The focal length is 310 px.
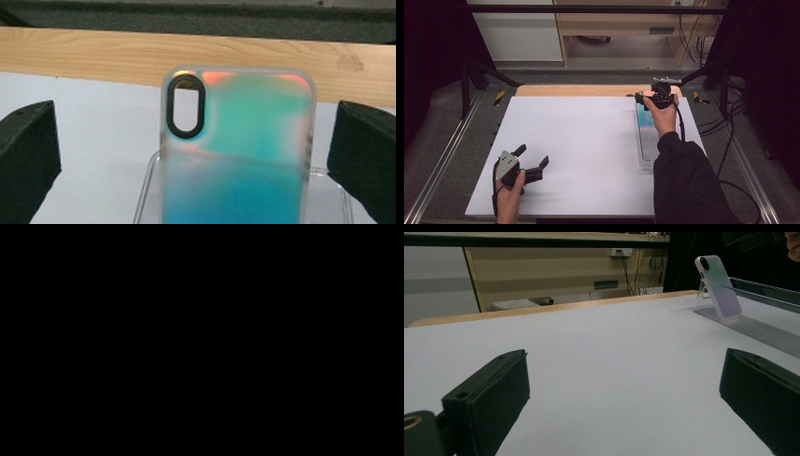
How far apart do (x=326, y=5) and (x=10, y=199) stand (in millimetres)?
1444

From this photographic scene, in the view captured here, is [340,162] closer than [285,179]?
Yes

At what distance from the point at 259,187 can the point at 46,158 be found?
0.10 metres

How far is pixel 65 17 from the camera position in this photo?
1.38m

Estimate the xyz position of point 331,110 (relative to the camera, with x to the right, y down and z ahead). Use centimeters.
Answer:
(11.0, -0.2, 26.8)

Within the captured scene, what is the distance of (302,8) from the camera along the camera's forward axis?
1.30 m

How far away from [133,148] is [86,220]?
65mm

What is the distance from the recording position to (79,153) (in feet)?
0.84

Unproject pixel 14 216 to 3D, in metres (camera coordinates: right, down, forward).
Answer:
(-0.043, 0.024, 0.068)

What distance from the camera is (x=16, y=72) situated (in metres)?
0.31

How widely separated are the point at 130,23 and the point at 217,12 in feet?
1.28

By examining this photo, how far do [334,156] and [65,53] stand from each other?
341 mm

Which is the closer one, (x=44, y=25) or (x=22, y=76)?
(x=22, y=76)

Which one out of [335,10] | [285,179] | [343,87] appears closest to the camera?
[285,179]

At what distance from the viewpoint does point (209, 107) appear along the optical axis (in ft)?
0.49

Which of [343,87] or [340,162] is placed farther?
[343,87]

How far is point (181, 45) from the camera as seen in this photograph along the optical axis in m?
0.35

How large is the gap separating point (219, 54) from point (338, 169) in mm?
257

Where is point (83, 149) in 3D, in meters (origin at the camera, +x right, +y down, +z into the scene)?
(-0.098, 0.033, 0.257)

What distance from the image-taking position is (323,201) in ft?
0.74

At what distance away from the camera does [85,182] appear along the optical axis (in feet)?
0.79

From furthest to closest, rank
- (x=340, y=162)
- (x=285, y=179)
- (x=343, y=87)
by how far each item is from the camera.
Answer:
(x=343, y=87)
(x=285, y=179)
(x=340, y=162)

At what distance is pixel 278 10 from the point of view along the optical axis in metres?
1.30
